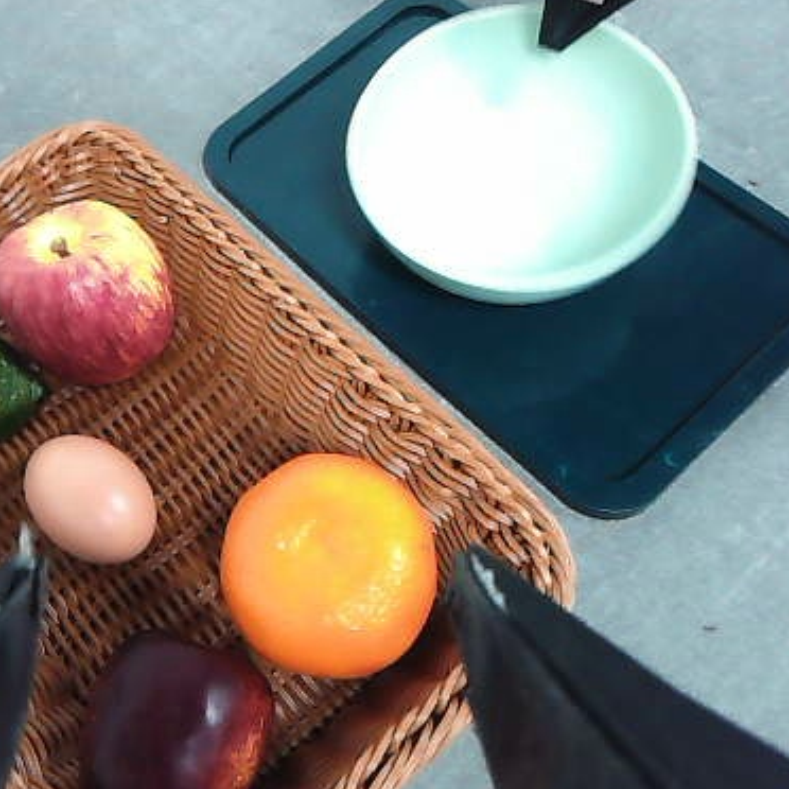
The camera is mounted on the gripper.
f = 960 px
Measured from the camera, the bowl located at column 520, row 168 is 452 millimeters away.
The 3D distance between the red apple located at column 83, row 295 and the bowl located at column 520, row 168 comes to 215 millimeters.
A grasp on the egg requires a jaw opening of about 59 millimeters.
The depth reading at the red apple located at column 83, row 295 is 373 millimeters.
